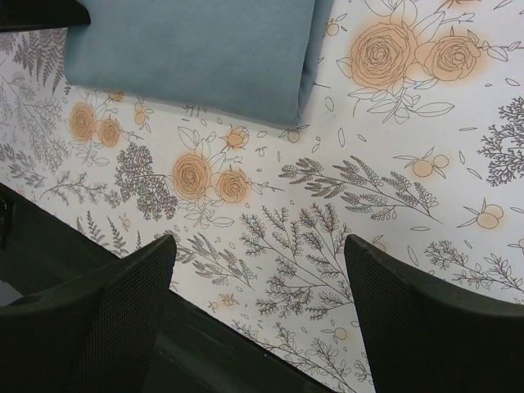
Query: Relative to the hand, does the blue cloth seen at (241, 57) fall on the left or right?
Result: For the blue cloth, it's left.
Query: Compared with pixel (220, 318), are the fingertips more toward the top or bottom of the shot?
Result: The fingertips are nearer the top of the shot than pixel (220, 318).
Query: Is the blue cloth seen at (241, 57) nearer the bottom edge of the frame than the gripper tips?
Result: No.
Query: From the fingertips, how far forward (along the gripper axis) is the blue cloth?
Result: 5.1 inches more.
